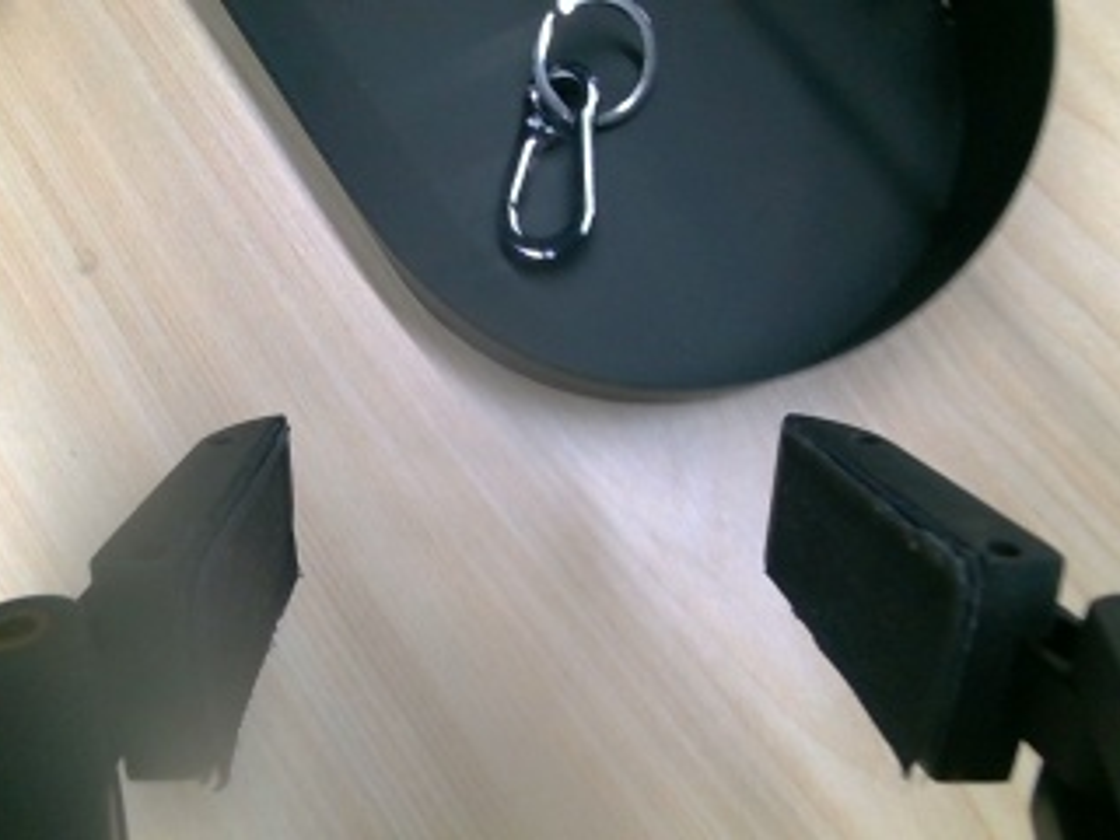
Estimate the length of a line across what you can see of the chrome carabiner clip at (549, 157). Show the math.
True size ≈ 4.8 cm
Edges: (546, 261), (552, 72)
Apparent size = √((552 - 546)² + (261 - 72)²) = 189 px
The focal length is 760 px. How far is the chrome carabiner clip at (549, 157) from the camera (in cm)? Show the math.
Depth = focal length × true size / apparent size = 760 × 4.8 / 189 = 19.3 cm
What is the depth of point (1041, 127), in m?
0.15
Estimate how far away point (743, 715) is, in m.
0.17
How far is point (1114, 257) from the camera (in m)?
0.18
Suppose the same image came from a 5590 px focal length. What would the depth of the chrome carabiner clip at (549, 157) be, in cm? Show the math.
Depth = focal length × true size / apparent size = 5590 × 4.8 / 189 = 142.0 cm
